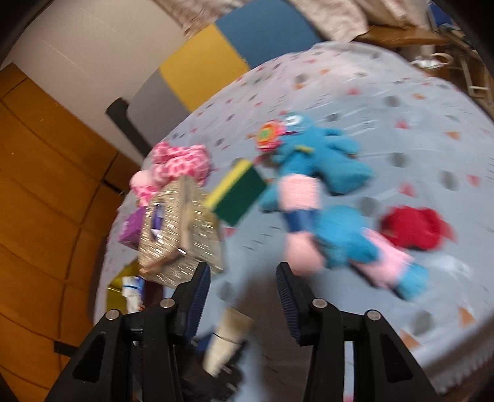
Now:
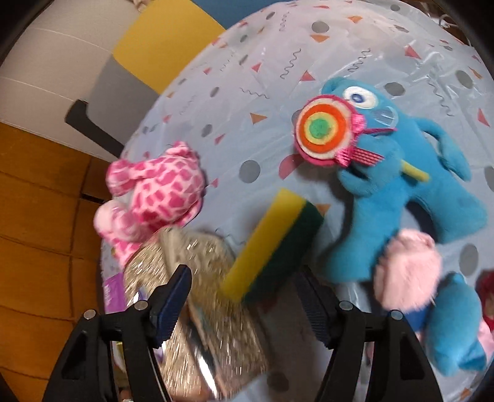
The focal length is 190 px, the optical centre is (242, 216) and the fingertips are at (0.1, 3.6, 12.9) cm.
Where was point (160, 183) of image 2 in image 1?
[184, 159]
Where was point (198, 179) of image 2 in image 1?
[208, 163]
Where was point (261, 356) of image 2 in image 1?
[219, 257]
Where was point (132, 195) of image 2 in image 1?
[165, 165]
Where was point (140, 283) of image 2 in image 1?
[161, 200]
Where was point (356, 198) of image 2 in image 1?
[279, 166]
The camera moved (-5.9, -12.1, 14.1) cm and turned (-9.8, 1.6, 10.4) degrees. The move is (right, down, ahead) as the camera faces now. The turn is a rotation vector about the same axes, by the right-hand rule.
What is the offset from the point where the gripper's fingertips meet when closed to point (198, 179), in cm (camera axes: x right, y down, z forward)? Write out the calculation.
Match in image 1: (208, 163)
Lens distortion: small
With the camera's turn undone = (208, 163) rotated by (9.8, -1.6, -10.4) degrees = (187, 134)
Shift in y = 134 - 179 = -45 px
Pixels from centre = 134 - 216 = -82 px
Depth = (focal length × move down - pixels from centre × move ahead) / shift = (190 × (-12.1) - (-82) × 14.1) / (-45) = (-2299 - (-1156.2)) / (-45) = -1142.8 / (-45) = 25.4 cm
Right of the camera ≈ -6.1 cm
Down from the camera ≈ -5.1 cm
Offset = (right, down, depth) - fingertips = (-6.1, -5.1, 25.4) - (0.1, 3.6, 12.9) = (-6.2, -8.7, 12.5) cm
Would closing now pinch that exact spot? no
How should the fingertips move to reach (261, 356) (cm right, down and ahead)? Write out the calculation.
Match in image 1: (219, 257)
Lens distortion: too large to triangulate
Depth ≈ 15.0 cm
Right of the camera ≈ 1.8 cm
Down from the camera ≈ 13.8 cm
Offset = (right, down, depth) - fingertips = (1.8, 13.8, 15.0) - (0.1, 3.6, 12.9) = (1.7, 10.2, 2.1) cm
Would closing now pinch that exact spot? no
